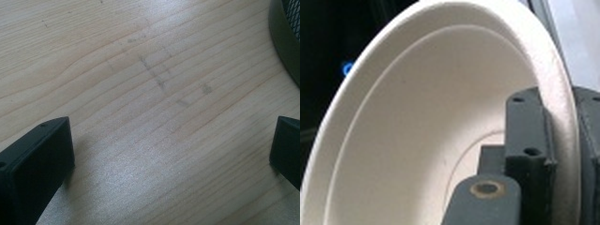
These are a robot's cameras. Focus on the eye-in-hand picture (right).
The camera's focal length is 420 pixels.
Q1. Range to the plate at (423, 154), in feet? Tell me briefly.
A1. Close to 0.7 feet.

Q2. So how far away from us is the spot at pixel (333, 16) in this picture, in feet? Tell me briefly.
A2. Roughly 5.7 feet.

Q3. how far is the plate at (423, 154) from the spot at pixel (360, 24) in real life
Use feet. Tell me briefly.
A3. It comes to 5.5 feet.

Q4. What's the range from the camera to the spot at pixel (321, 66), in feet? Tell me briefly.
A4. Looks like 5.5 feet.

Q5. The spot at pixel (366, 66) and the spot at pixel (574, 37): distance, in feet? Tell me briefly.
A5. roughly 4.9 feet

Q6. Check which of the spot at pixel (360, 24) and the spot at pixel (366, 66) is farther from the camera. Tell me briefly.
A6. The spot at pixel (360, 24) sits farther back.

